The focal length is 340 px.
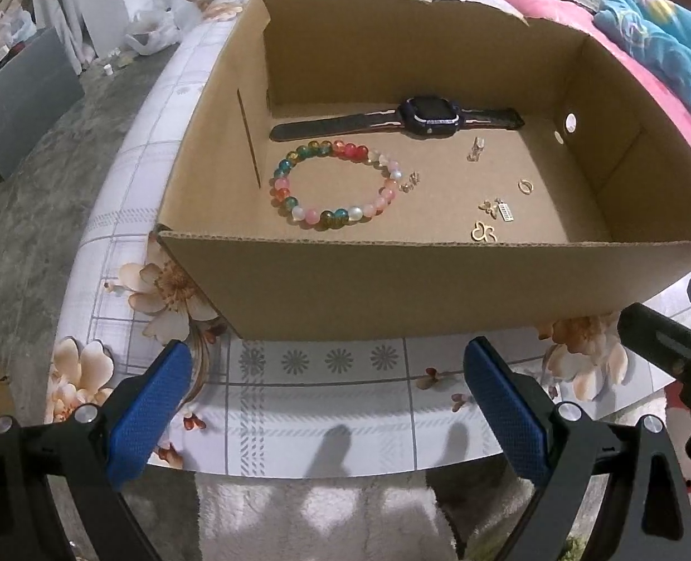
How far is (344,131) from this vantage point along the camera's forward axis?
0.255 m

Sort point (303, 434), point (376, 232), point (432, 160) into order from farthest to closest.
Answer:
1. point (432, 160)
2. point (376, 232)
3. point (303, 434)

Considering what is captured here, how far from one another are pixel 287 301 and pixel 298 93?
21.6cm

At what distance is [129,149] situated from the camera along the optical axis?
9.75 inches

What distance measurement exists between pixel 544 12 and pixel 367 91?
509 mm

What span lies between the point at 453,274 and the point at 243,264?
0.066 m

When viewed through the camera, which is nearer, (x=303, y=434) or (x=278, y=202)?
(x=303, y=434)

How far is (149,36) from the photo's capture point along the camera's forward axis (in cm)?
107.1

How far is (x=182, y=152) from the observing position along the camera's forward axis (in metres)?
0.096

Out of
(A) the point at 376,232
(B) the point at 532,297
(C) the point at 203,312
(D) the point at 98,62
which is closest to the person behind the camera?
(B) the point at 532,297

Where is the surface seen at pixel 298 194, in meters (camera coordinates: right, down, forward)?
(-0.033, -0.060, 0.230)

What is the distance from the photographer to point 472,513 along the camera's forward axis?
0.838ft

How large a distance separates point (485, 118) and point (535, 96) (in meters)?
0.067

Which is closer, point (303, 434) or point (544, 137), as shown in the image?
point (303, 434)

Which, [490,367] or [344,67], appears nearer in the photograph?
[490,367]

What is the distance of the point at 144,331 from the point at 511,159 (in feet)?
1.005

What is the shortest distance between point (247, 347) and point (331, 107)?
0.211 metres

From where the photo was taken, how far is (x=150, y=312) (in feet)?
0.610

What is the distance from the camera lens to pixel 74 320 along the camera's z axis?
17.9 centimetres

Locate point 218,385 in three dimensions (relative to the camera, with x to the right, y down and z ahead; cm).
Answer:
(-6.9, 6.0, 17.4)

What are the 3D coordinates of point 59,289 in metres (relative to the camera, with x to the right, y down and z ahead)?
(-0.742, 0.046, 0.662)

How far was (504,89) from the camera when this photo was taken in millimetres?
258

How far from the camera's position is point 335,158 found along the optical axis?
0.806 ft
